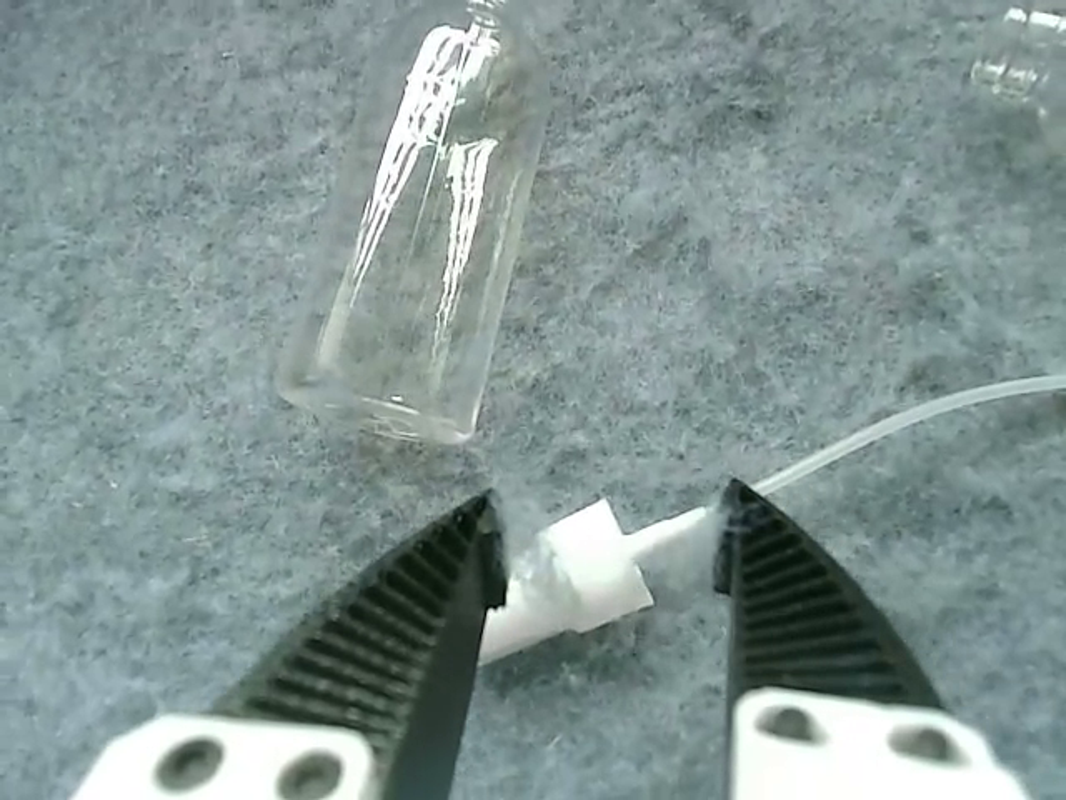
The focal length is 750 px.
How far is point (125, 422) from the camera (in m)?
0.185
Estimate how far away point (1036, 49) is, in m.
0.182
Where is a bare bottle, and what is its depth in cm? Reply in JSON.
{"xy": [387, 354], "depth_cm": 18.1}
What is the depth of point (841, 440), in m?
0.165
